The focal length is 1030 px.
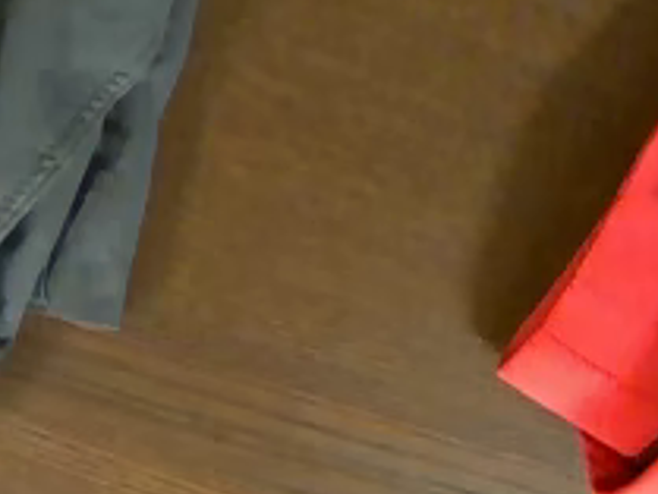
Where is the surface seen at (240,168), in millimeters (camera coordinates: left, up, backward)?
(26, 23, -298)

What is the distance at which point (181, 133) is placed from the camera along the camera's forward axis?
29.5 centimetres

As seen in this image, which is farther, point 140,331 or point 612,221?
point 140,331

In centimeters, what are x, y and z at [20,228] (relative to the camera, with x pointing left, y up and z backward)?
(8.2, 0.5, -26.5)

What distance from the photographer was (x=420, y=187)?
30.4 cm

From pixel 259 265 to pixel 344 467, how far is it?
0.220 feet

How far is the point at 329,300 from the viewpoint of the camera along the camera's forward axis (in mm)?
305

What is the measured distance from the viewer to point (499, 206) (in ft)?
1.006

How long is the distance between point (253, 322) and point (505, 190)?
0.083 m

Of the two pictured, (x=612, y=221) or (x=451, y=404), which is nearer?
(x=612, y=221)

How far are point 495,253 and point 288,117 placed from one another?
73 mm

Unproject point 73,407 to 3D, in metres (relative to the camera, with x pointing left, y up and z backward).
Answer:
(0.078, -0.049, -0.302)

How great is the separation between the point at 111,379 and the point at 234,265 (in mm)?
51

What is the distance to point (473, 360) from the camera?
311mm

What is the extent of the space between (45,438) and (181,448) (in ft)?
0.136

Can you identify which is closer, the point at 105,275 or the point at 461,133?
the point at 105,275

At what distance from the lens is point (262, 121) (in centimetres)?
29.7

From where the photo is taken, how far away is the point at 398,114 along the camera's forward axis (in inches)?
11.85

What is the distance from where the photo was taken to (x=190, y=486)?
308 millimetres

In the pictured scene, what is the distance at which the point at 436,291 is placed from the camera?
0.308 m

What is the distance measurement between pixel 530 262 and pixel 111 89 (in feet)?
0.436
